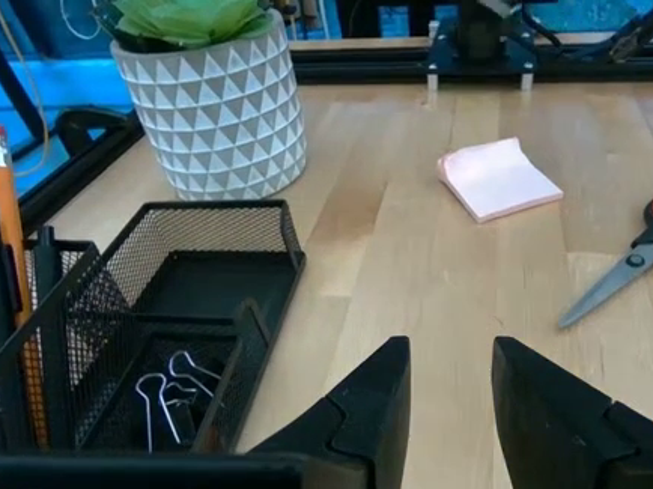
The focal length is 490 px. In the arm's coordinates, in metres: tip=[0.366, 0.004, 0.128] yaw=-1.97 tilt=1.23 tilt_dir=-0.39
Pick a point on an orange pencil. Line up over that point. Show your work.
Orange pencil: at (3, 226)
Spot straight below the gripper: below the picture
Error right in the picture ≈ -0.182 m
Error up in the picture ≈ 0.104 m
Picture right, in the arm's axes = (cos(yaw), sin(yaw)) = (cos(-1.97), sin(-1.97)) = (-0.389, -0.921)
Picture up, in the arm's axes = (-sin(yaw), cos(yaw)) = (0.921, -0.389)
Move = error right × picture right + error up × picture up = -0.182 × (-0.389, -0.921) + 0.104 × (0.921, -0.389) = (0.167, 0.127) m
Goal = tip + move = (0.366, 0.004) + (0.167, 0.127) = (0.533, 0.131) m
Distance to move = √(0.167² + 0.127²) = 0.210 m
Lined up to begin with (within 0.02 m)? 0.210 ≥ 0.02, so no
